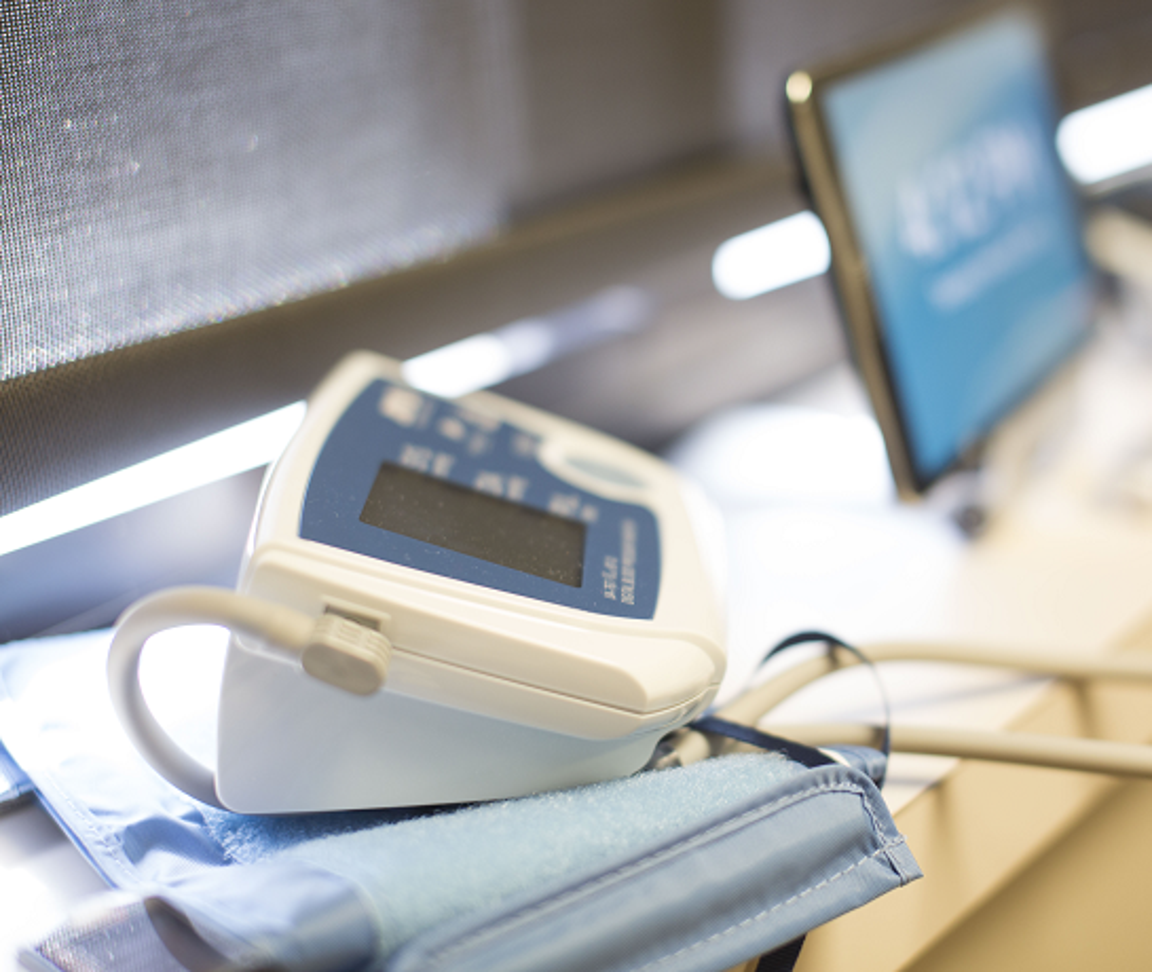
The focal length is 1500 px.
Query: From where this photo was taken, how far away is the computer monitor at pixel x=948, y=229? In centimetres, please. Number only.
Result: 57.3
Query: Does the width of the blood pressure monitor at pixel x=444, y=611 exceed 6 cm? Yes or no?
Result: yes
